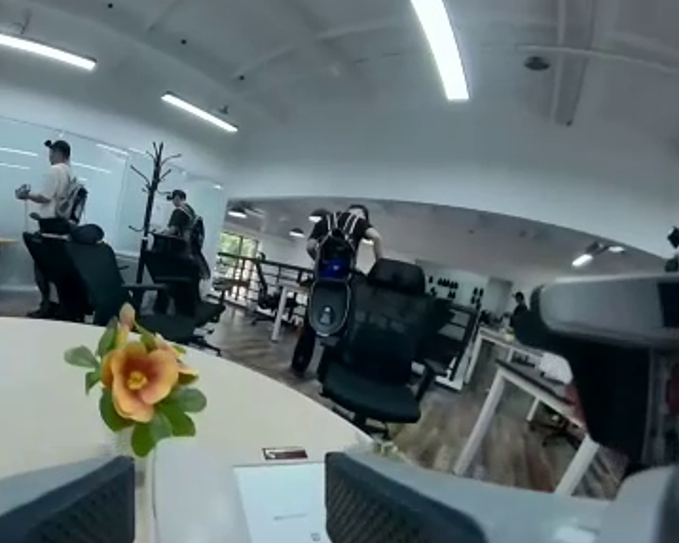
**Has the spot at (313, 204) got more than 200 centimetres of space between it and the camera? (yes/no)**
Yes.

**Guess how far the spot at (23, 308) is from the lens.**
1.795 metres.

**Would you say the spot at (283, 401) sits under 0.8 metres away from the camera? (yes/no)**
Yes.

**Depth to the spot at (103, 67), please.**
2.898 metres.

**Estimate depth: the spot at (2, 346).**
0.256 metres.

